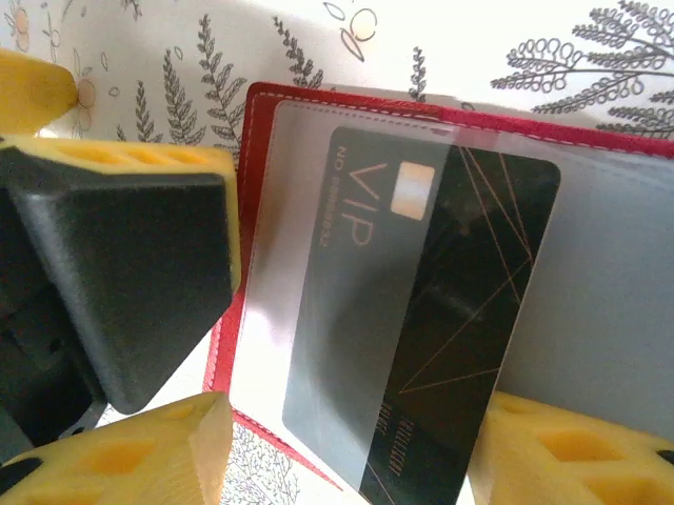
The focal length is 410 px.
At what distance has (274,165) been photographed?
11.5cm

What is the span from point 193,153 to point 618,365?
107 millimetres

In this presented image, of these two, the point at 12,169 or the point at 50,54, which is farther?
the point at 50,54

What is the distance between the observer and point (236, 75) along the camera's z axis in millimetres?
121

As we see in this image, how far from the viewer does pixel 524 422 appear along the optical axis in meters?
0.073

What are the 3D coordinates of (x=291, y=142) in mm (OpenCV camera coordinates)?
(-13, -29, 110)

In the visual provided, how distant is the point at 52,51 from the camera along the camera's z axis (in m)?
0.172

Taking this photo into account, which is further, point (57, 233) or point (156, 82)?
point (156, 82)

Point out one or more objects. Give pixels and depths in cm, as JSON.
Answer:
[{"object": "black credit card", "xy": [442, 295], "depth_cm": 8.7}]

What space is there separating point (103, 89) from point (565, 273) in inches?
6.67

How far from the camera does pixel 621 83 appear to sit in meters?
0.074

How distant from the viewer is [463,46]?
8.8 cm

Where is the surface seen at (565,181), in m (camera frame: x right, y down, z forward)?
(0.045, -0.014, 0.081)

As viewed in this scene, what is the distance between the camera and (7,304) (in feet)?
0.215

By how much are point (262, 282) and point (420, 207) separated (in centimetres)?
5.6

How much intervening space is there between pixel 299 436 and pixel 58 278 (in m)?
0.082

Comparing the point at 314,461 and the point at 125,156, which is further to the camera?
the point at 314,461

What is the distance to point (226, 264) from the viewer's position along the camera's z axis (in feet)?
0.336
